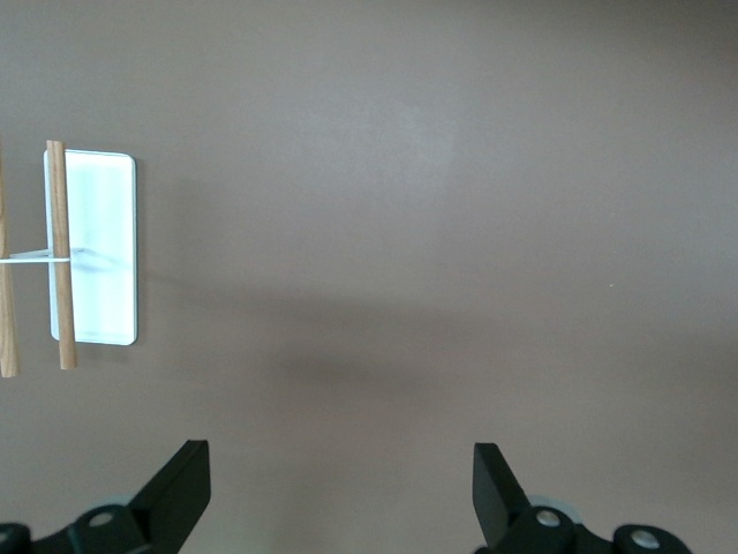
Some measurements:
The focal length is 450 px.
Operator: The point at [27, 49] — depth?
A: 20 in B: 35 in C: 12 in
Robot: A
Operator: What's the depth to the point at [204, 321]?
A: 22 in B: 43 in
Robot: A
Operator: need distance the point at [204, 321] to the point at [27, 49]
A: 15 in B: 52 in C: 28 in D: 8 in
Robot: A
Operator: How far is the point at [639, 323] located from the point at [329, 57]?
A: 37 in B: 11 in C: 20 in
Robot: C
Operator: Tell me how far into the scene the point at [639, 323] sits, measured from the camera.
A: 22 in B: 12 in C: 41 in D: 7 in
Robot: A
